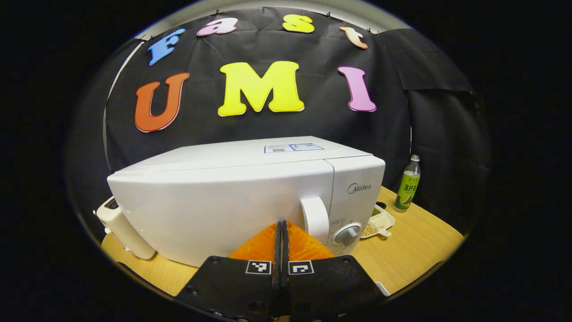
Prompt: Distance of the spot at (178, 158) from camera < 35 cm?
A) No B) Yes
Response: B

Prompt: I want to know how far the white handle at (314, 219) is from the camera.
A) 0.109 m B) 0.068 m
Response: A

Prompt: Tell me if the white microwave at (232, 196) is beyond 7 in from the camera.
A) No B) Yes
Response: A

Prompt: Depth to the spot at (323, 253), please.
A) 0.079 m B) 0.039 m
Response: A

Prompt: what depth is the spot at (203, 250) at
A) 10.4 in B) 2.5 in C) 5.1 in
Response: C

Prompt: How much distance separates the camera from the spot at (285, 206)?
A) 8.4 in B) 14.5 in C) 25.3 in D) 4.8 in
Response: D

